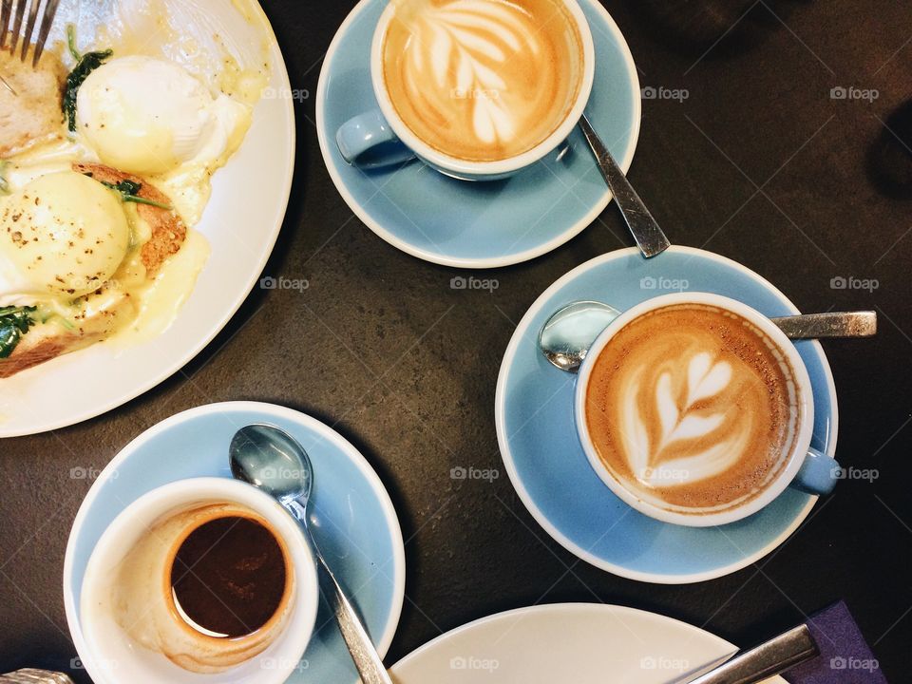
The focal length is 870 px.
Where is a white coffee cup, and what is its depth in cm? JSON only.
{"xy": [798, 452], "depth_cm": 32.8}
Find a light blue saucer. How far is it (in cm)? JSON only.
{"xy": [563, 455], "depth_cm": 36.9}
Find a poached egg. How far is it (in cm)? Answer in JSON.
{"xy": [156, 116], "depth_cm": 38.7}
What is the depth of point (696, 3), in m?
0.41
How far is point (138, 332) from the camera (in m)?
0.38
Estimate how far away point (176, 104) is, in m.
0.39
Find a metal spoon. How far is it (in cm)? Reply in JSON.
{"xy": [598, 315], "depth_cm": 36.5}
